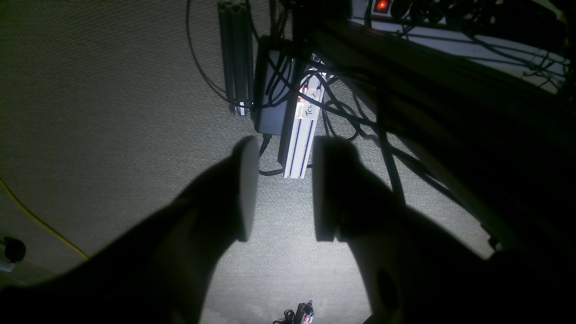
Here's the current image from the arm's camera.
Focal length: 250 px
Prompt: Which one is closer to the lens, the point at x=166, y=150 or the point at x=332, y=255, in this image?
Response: point at x=166, y=150

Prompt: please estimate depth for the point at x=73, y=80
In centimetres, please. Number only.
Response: 56.3

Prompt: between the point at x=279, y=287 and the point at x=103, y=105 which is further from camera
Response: point at x=279, y=287

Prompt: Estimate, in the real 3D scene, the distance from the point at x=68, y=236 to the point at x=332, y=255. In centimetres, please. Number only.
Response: 95.3

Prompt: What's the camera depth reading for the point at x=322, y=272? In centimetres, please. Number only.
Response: 104.4

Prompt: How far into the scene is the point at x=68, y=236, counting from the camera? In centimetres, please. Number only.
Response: 83.0

